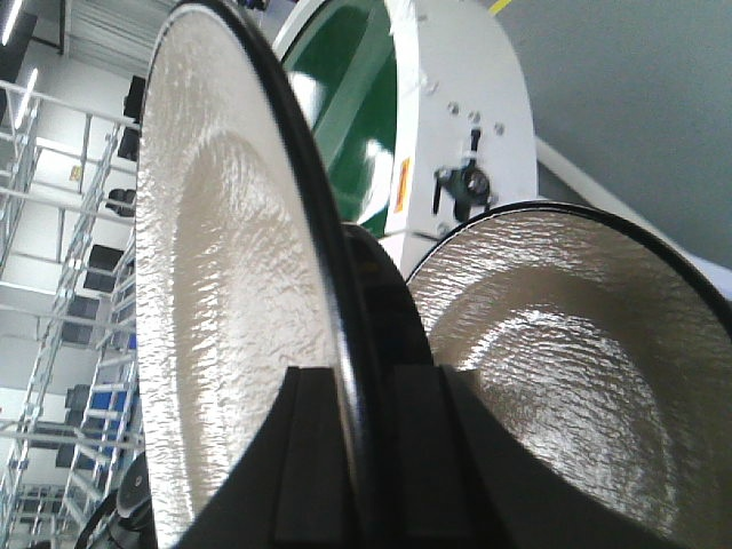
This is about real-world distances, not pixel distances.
distance the point at [216, 144] to the point at [708, 501] - 214 millimeters
the point at [191, 294] depth (from camera) - 232 millimeters
the point at [383, 490] depth estimate - 79 millimeters
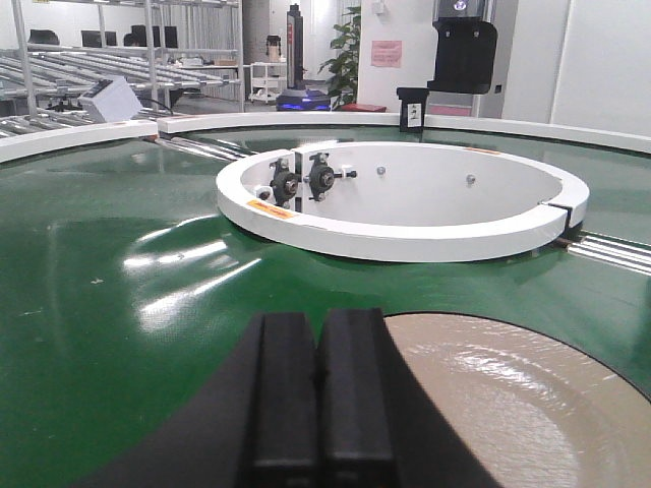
distance the point at [546, 431] to the point at [615, 177] - 872 millimeters
the point at [546, 431] depth (from camera) - 314 millimeters
the point at [571, 28] depth estimate - 3148 millimeters
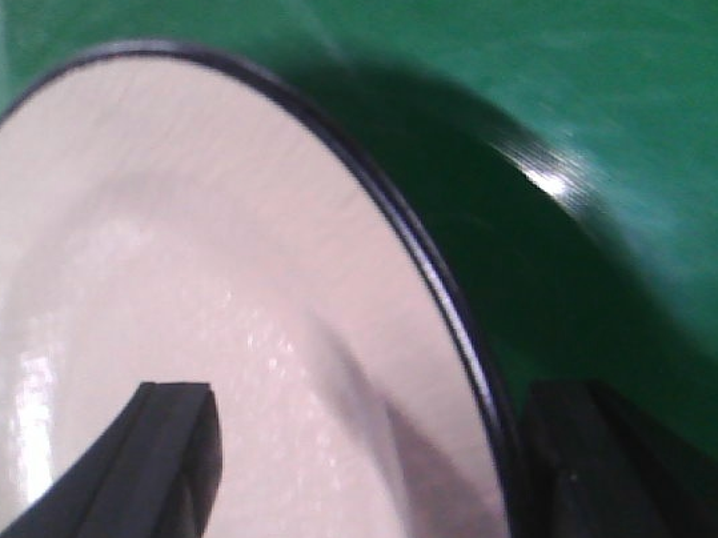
distance the point at [331, 41] to the point at [494, 424] - 110 millimeters
the point at [704, 409] depth (from camera) - 124 millimeters
the point at [331, 41] depth estimate - 168 millimeters
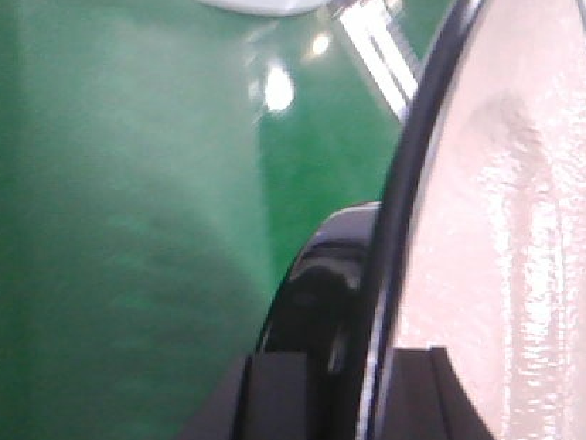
distance the point at [234, 47] to the point at [33, 4] - 148 millimeters
the point at [419, 340] depth (from camera) - 186 millimeters
the point at [70, 24] depth estimate - 391 millimeters
